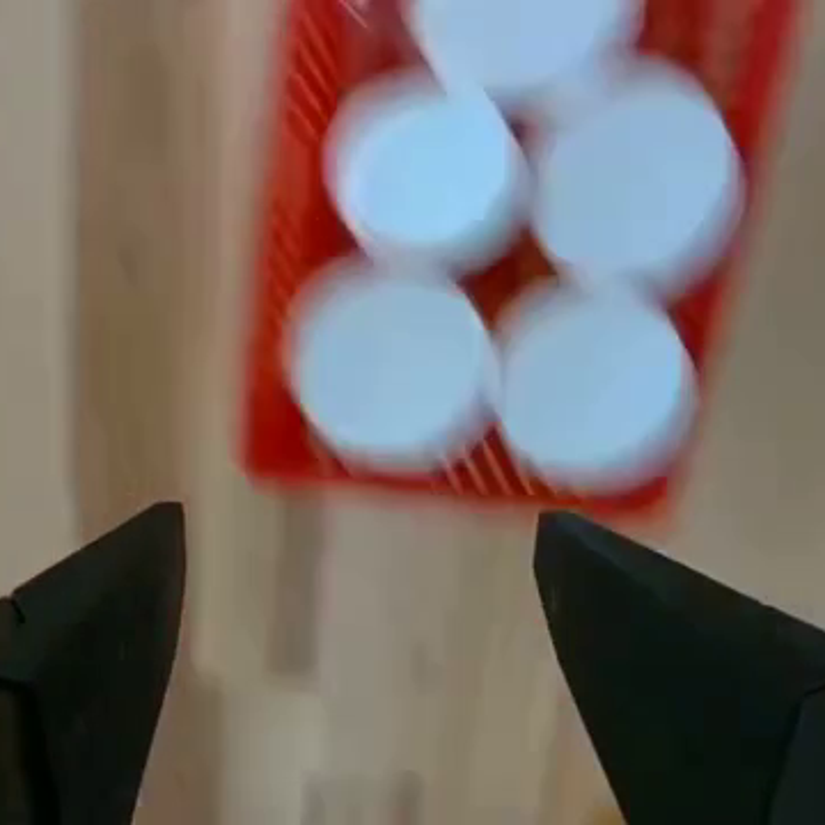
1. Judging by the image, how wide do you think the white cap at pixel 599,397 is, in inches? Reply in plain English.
To fit around the white cap at pixel 599,397, the fingers should spread 1.7 inches.
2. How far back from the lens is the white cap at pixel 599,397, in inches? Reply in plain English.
Measured from the camera, the white cap at pixel 599,397 is 6.6 inches away.
